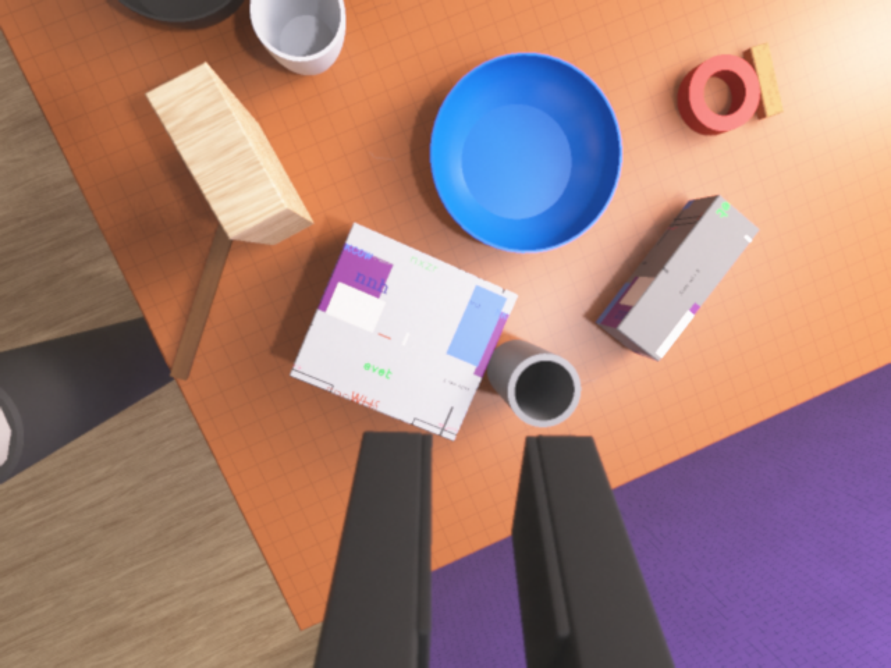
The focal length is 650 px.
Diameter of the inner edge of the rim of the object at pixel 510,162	127 millimetres
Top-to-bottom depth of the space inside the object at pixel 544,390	79 millimetres
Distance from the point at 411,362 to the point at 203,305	155 millimetres
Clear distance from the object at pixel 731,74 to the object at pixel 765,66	5 millimetres
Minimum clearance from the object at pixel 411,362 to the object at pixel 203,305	70 millimetres
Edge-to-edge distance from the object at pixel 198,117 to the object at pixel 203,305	17 millimetres
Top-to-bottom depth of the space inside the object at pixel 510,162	34 millimetres
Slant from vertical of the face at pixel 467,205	55 deg
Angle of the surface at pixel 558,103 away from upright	54 deg
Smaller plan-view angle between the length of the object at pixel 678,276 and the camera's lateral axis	53 deg
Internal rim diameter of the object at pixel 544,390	39 millimetres
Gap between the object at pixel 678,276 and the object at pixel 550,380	46 millimetres
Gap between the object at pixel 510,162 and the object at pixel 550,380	63 millimetres
